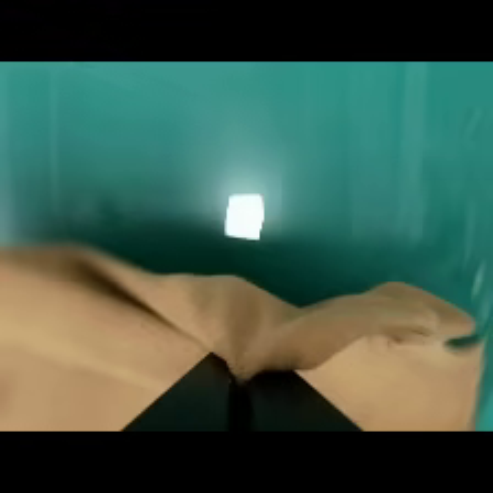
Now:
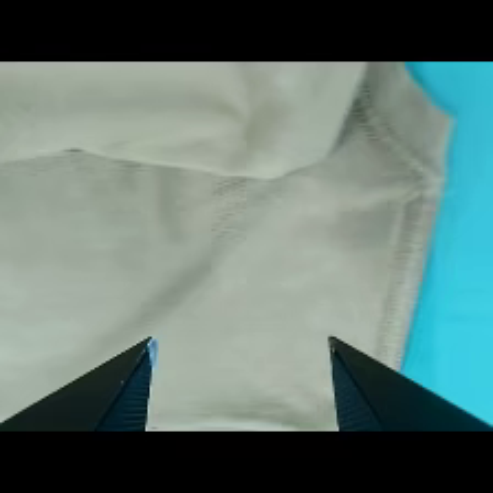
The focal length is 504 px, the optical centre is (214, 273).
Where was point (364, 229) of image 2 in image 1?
out of view
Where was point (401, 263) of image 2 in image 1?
out of view
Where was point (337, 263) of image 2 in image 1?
out of view
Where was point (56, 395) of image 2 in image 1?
on the gripper
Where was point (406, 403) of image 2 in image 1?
on the gripper
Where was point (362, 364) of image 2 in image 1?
on the gripper
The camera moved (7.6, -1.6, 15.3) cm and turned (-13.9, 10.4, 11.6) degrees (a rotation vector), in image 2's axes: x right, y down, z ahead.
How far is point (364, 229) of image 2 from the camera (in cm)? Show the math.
In image 1: out of view, so can't triangulate
Depth ≈ 27.0 cm
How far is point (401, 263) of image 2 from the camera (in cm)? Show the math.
In image 1: out of view, so can't triangulate
Depth ≈ 27.2 cm
